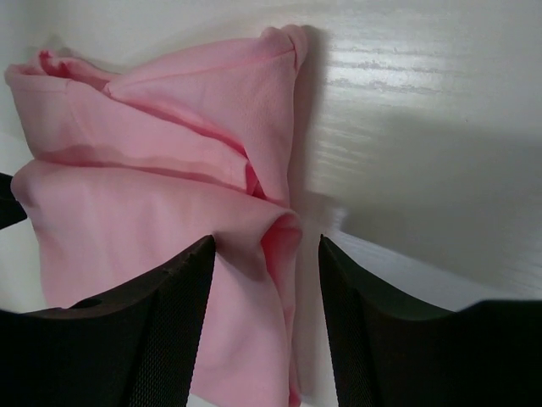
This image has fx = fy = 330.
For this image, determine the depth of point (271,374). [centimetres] 17.3 cm
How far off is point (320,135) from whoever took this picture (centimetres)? 14.4 cm
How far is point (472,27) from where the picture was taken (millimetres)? 105 mm
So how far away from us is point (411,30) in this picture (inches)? 4.5 in
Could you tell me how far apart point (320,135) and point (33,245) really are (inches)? 14.6 in
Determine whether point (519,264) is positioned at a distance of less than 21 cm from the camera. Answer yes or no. Yes
